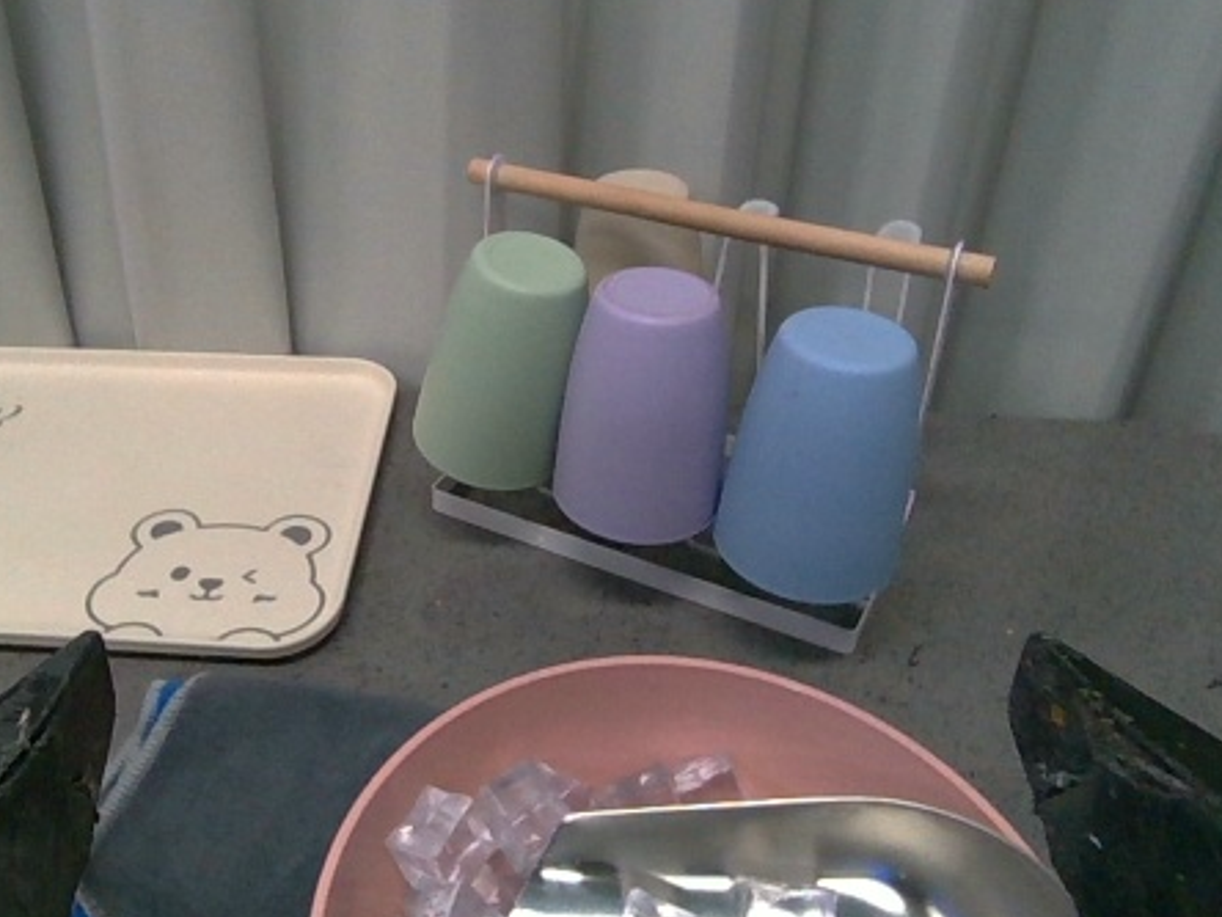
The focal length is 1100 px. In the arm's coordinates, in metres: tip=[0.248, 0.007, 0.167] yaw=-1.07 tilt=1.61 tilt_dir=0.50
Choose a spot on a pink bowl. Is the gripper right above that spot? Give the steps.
Pink bowl: pixel (598, 717)
Going straight down, the gripper lands: below the picture
Error right in the picture: about 0.036 m
Error up in the picture: about 0.195 m
Picture right, in the arm's axes = (cos(yaw), sin(yaw)) = (cos(-1.07), sin(-1.07)) = (0.480, -0.877)
Picture up, in the arm's axes = (-sin(yaw), cos(yaw)) = (0.877, 0.480)
Move = error right * picture right + error up * picture up = 0.036 * (0.480, -0.877) + 0.195 * (0.877, 0.480) = (0.188, 0.062) m
New position = tip + move = (0.248, 0.007) + (0.188, 0.062) = (0.436, 0.069) m
Length of the move = sqrt(0.188^2 + 0.062^2) = 0.198 m
Lined up (within 0.02 m)? 0.198 >= 0.02, so no
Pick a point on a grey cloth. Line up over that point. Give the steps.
Grey cloth: pixel (238, 780)
Going straight down, the gripper lands: below the picture
Error right in the picture: about -0.096 m
Error up in the picture: about 0.230 m
Picture right, in the arm's axes = (cos(yaw), sin(yaw)) = (cos(-1.07), sin(-1.07)) = (0.480, -0.877)
Picture up, in the arm's axes = (-sin(yaw), cos(yaw)) = (0.877, 0.480)
Move = error right * picture right + error up * picture up = -0.096 * (0.480, -0.877) + 0.230 * (0.877, 0.480) = (0.156, 0.195) m
New position = tip + move = (0.248, 0.007) + (0.156, 0.195) = (0.404, 0.202) m
Length of the move = sqrt(0.156^2 + 0.195^2) = 0.250 m
Lined up to begin with (within 0.02 m)? 0.250 >= 0.02, so no
